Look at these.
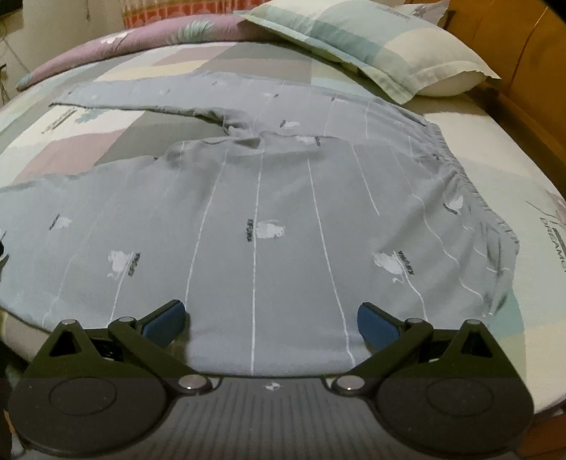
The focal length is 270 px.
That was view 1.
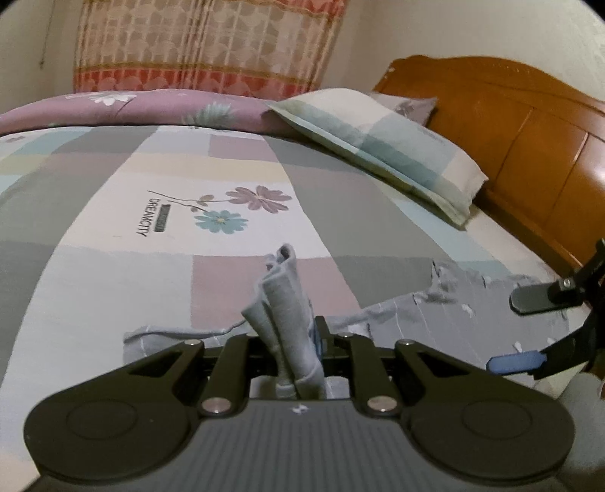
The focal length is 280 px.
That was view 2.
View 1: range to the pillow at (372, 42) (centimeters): 40.6
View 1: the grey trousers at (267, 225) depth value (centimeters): 19.2
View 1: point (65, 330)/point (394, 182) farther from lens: point (394, 182)
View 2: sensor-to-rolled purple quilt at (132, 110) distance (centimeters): 71.4
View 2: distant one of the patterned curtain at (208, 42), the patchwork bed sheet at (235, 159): patterned curtain
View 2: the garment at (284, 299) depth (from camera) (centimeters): 10.0
